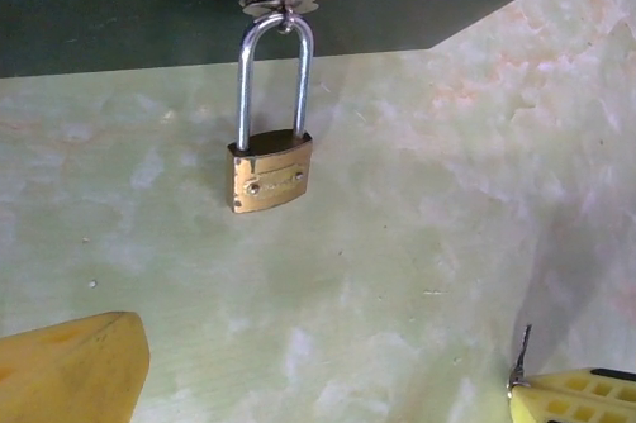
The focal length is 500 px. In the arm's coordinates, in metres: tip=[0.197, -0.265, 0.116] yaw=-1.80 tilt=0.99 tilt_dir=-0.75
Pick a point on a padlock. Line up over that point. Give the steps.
Padlock: pixel (269, 162)
Spot straight below the gripper: (219, 304)
Gap right in the picture ≈ 0.004 m
Gap up in the picture ≈ 0.046 m
Picture right, in the arm's axes = (cos(yaw), sin(yaw)) = (cos(-1.80), sin(-1.80)) = (-0.227, -0.974)
Picture up, in the arm's axes = (-sin(yaw), cos(yaw)) = (0.974, -0.227)
Move = gap right × picture right + gap up × picture up = 0.004 × (-0.227, -0.974) + 0.046 × (0.974, -0.227) = (0.044, -0.014) m
Target = tip + move = (0.197, -0.265) + (0.044, -0.014) = (0.241, -0.279) m
Distance to move = √(0.044² + (-0.014)²) = 0.046 m
Lined up to begin with (within 0.02 m)? 0.046 ≥ 0.02, so no
